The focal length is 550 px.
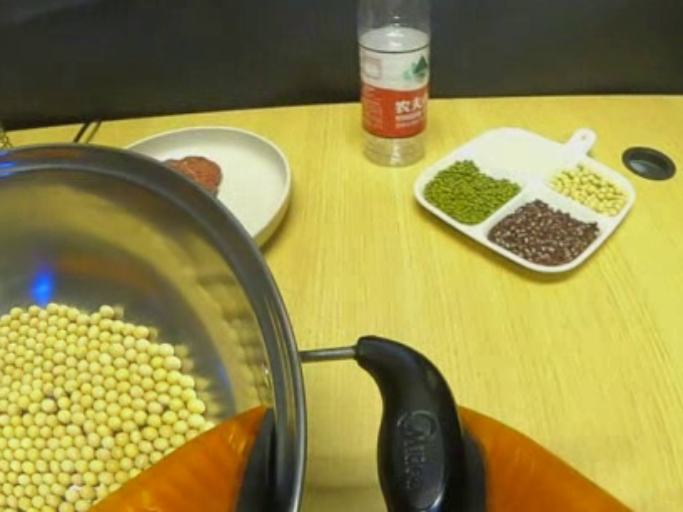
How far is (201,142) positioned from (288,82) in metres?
0.139

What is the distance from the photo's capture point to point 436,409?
0.401 feet

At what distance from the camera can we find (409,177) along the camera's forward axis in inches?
18.61

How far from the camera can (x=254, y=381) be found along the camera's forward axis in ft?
0.558

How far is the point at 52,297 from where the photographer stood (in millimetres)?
239

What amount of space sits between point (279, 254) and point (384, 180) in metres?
0.127

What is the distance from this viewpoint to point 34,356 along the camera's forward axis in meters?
0.216

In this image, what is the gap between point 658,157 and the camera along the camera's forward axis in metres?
0.452

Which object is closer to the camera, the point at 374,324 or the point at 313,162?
the point at 374,324

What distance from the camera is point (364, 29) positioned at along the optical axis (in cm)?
40.2

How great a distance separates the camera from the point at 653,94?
0.539 meters

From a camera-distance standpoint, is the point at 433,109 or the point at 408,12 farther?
the point at 433,109

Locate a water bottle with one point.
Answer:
(394, 75)

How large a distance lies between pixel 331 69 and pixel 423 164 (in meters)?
0.176

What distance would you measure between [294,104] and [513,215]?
0.311m

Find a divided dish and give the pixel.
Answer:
[526,195]

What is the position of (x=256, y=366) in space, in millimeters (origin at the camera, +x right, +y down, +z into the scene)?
(-27, 40, 165)

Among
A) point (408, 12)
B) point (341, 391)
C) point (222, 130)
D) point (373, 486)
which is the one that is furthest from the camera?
point (222, 130)

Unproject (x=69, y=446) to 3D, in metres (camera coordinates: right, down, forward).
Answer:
(-0.108, 0.090, 0.183)
